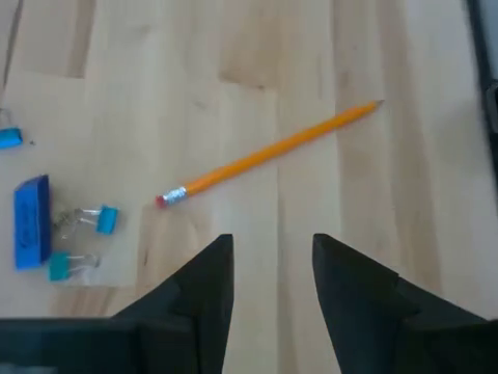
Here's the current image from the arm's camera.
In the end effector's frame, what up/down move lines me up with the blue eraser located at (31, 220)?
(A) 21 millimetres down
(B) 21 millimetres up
A
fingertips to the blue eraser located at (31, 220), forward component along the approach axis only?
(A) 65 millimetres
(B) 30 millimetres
A
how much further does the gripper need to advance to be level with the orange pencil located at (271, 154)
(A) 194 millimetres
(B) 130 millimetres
B
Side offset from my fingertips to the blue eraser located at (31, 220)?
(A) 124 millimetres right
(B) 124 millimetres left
B
